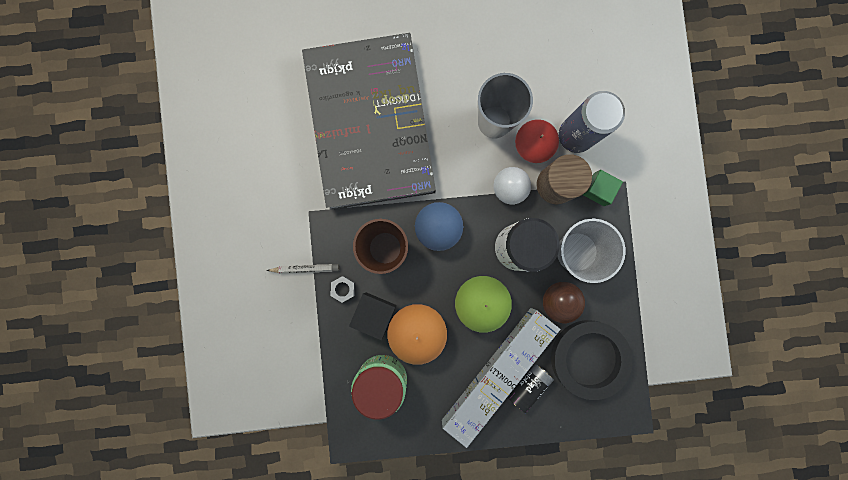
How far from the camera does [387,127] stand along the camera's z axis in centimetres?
82.2

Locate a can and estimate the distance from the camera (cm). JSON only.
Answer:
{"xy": [527, 245], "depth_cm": 72.5}

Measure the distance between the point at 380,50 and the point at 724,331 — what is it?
62.7 cm

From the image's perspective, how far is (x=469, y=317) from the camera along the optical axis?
2.561 feet

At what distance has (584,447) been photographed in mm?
1607

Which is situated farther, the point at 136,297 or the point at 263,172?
the point at 136,297

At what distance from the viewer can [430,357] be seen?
78.1cm

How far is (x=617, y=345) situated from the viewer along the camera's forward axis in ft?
2.681

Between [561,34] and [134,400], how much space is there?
56.74 inches

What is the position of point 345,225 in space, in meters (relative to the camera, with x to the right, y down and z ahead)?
(-0.112, -0.021, 0.848)

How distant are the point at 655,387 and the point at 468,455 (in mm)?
541

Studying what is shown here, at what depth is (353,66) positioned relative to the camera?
0.825m

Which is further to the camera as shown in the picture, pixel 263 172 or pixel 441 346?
pixel 263 172

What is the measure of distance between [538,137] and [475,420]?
388mm

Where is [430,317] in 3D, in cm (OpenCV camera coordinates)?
(0.9, 10.2, 78.0)

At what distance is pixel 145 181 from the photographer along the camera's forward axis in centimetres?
163.7

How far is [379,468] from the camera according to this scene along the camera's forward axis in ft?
5.264

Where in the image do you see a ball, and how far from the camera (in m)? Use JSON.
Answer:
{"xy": [563, 302], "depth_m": 0.788}

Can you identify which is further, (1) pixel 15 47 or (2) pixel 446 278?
(1) pixel 15 47
